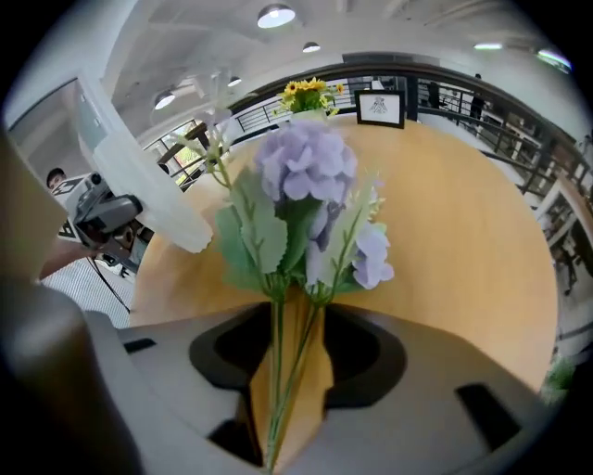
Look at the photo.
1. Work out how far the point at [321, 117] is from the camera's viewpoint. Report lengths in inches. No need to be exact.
Around 13 in.
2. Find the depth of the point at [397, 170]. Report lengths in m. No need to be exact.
Looks like 0.18 m.
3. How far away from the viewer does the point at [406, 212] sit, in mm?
It's about 136 mm away.
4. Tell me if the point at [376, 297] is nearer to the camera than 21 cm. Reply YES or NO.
YES.
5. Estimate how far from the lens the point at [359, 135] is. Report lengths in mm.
Close to 293 mm.
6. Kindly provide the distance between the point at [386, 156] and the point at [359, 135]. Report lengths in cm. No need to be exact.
Looks like 13 cm.
